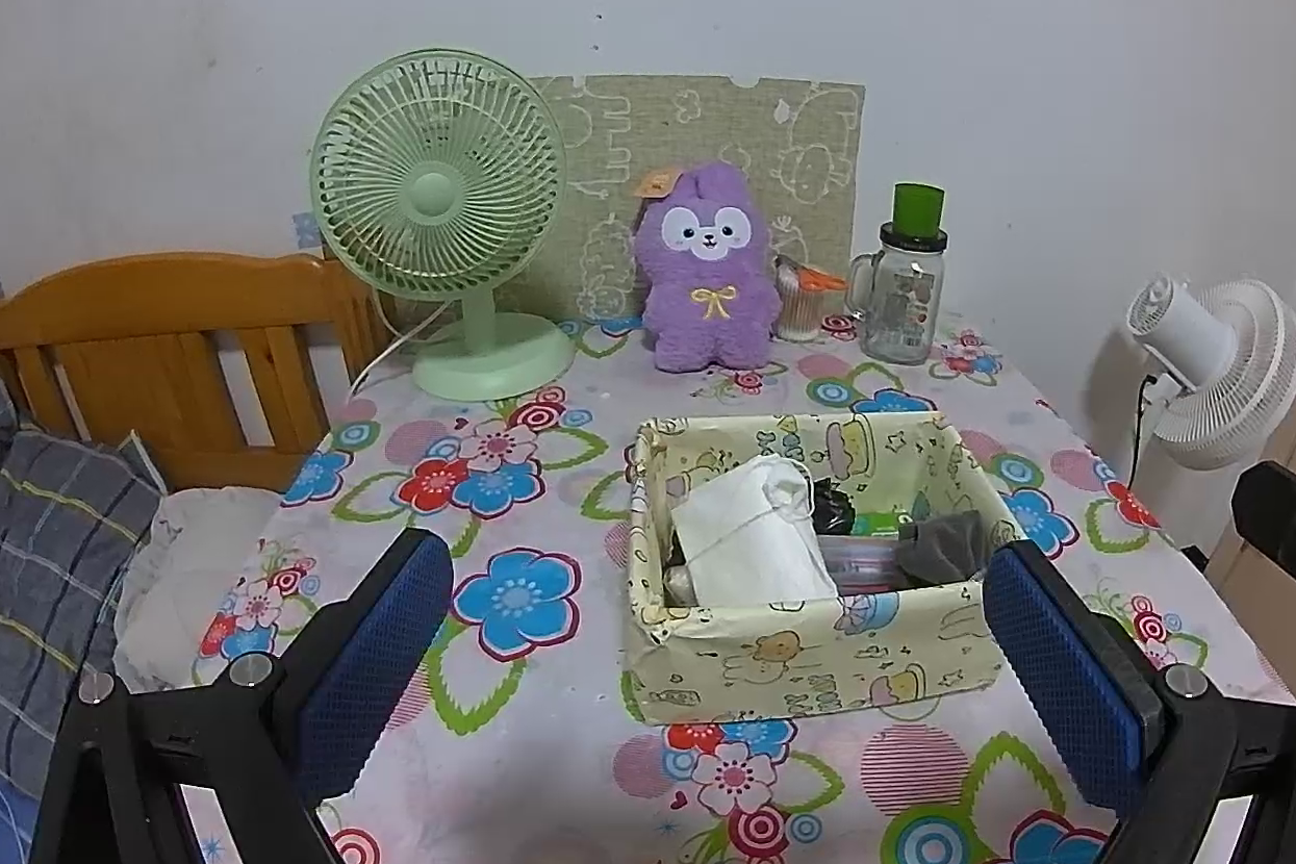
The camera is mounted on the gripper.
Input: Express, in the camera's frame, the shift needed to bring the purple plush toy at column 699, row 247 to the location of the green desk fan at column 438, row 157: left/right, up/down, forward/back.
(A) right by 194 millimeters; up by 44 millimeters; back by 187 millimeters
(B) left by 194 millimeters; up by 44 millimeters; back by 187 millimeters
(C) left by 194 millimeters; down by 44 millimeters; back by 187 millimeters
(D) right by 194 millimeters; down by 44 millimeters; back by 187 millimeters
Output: B
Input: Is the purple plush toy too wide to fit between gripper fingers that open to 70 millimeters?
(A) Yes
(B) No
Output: A
